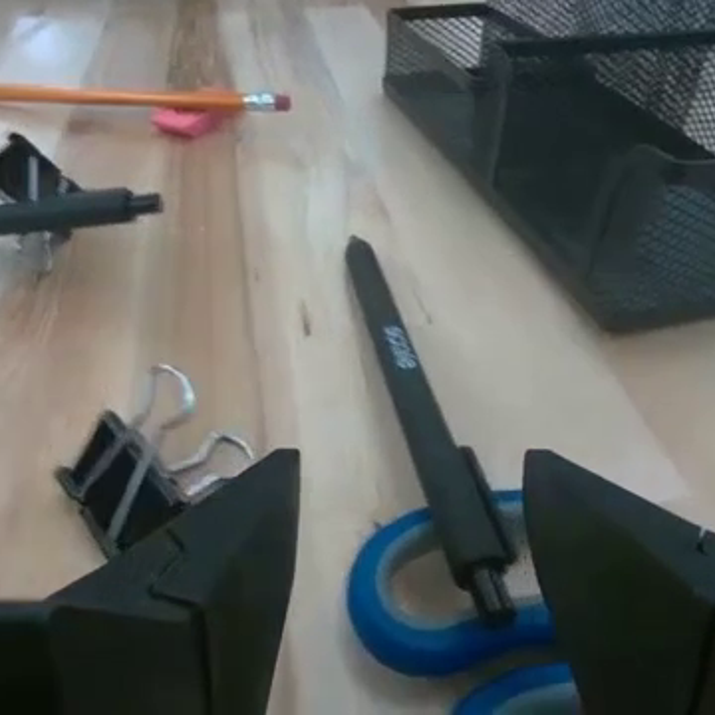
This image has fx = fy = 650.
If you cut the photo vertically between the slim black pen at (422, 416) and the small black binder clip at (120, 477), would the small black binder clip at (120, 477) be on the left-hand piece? yes
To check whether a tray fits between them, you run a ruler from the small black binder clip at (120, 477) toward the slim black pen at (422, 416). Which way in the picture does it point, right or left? right
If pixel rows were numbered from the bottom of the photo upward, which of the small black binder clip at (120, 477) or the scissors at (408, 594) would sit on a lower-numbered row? the scissors
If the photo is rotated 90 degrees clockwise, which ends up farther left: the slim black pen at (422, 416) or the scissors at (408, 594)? the scissors
